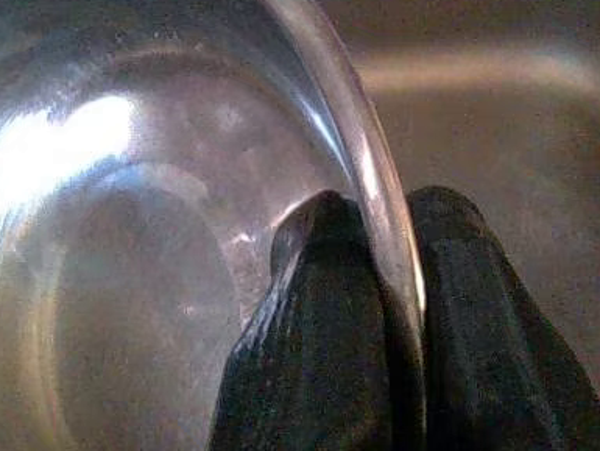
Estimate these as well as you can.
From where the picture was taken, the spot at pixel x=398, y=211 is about 6.9 centimeters away.
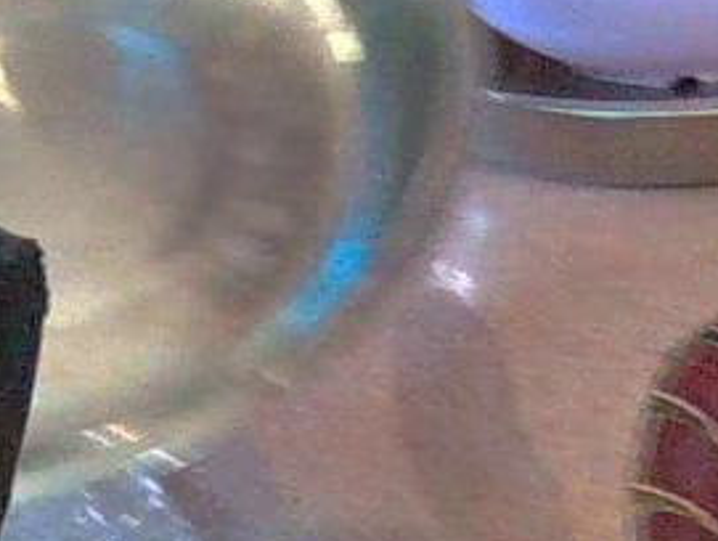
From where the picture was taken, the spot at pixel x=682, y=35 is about 24.3 centimeters away.
